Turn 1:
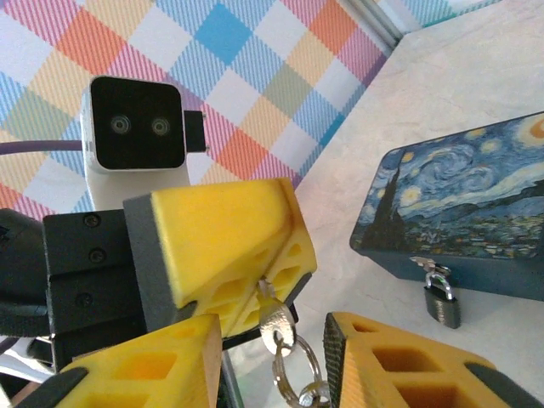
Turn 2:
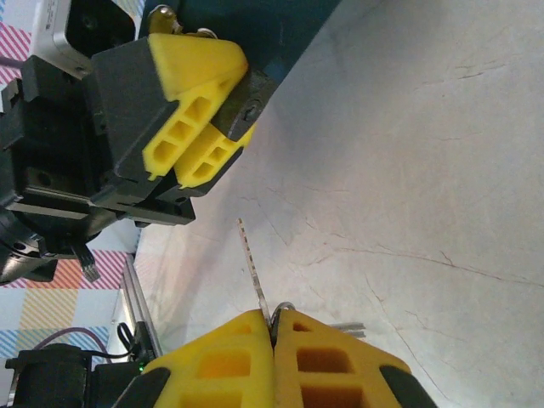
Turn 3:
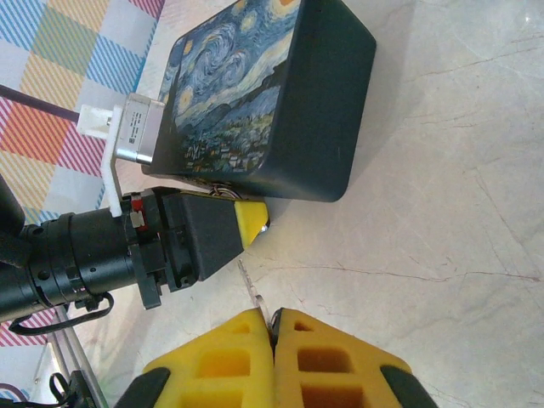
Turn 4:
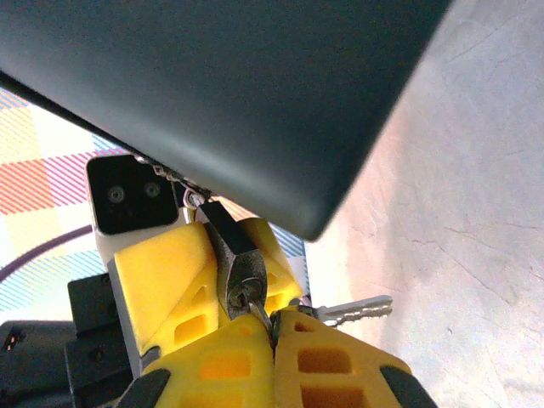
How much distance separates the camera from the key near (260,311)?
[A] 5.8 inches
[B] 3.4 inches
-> [B] 3.4 inches
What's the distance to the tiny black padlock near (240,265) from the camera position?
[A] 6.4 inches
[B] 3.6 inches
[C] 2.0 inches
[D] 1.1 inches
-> [B] 3.6 inches
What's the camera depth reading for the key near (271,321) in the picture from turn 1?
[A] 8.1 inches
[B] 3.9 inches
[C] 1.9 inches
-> [B] 3.9 inches
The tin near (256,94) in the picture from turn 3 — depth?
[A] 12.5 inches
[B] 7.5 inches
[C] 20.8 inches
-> [B] 7.5 inches
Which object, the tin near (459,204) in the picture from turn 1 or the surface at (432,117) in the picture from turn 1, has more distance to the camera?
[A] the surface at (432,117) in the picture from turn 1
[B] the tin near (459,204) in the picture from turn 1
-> [A] the surface at (432,117) in the picture from turn 1
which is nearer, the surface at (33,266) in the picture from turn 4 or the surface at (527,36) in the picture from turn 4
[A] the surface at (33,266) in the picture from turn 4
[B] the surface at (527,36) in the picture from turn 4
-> [B] the surface at (527,36) in the picture from turn 4
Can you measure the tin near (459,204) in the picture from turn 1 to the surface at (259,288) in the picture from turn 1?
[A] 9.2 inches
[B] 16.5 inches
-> [A] 9.2 inches
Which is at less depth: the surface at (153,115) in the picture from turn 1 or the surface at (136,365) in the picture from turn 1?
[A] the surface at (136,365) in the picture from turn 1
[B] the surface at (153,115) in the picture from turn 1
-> [A] the surface at (136,365) in the picture from turn 1
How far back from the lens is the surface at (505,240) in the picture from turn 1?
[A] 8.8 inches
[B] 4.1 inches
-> [A] 8.8 inches
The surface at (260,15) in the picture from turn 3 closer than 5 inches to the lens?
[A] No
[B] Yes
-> [A] No
